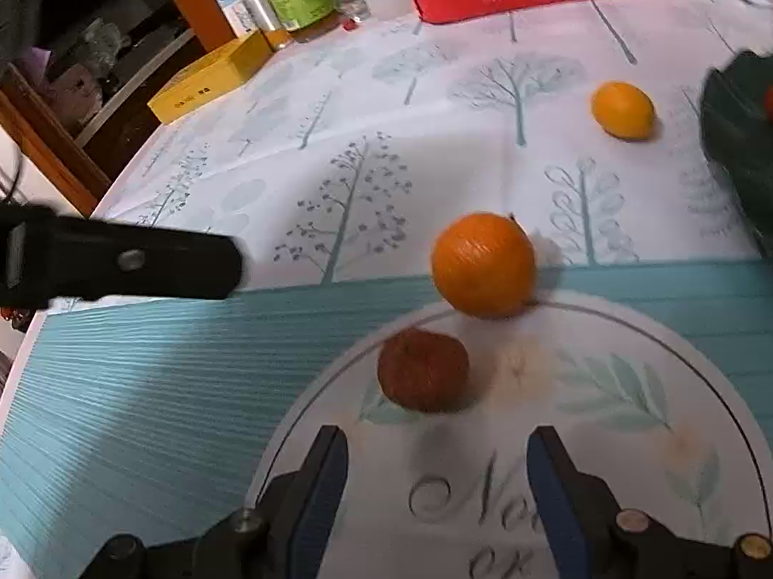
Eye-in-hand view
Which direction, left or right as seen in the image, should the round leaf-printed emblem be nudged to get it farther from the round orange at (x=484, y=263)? right
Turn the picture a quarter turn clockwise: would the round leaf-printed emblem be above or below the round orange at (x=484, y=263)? below
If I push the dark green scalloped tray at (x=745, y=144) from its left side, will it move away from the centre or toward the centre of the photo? away from the centre
